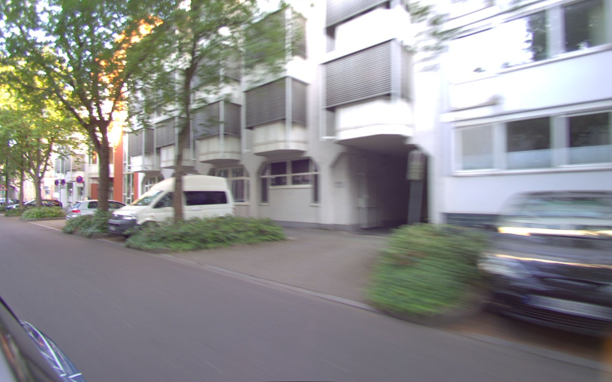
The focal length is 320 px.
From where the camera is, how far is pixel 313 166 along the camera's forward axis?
46.5 ft

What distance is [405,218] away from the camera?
16960mm

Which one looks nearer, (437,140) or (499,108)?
(499,108)

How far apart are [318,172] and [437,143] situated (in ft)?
16.8

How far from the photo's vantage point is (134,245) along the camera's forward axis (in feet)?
31.4

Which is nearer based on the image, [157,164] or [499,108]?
[499,108]

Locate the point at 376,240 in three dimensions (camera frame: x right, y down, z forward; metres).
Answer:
(2.52, 1.63, 10.60)

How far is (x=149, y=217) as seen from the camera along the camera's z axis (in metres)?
11.3

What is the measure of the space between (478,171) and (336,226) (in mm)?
5675

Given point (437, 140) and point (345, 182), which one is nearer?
point (437, 140)

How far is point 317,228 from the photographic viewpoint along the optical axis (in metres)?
13.8

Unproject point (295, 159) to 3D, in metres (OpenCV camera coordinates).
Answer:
(-0.26, -1.38, 14.66)

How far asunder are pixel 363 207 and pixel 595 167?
7.37 meters

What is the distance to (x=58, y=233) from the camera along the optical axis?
15190 millimetres

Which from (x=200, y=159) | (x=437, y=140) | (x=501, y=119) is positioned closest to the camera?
(x=501, y=119)

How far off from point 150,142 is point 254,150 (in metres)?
12.1

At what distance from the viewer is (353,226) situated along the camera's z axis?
509 inches

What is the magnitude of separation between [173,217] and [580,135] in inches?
646

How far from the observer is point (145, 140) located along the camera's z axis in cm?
2241

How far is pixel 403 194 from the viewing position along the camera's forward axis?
1684 cm

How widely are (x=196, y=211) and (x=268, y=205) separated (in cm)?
411

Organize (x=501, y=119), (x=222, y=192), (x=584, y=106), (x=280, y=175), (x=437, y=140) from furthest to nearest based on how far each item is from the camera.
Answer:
(x=280, y=175), (x=222, y=192), (x=437, y=140), (x=501, y=119), (x=584, y=106)

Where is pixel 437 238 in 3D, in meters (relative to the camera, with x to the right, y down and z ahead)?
(2.69, 0.94, 6.30)
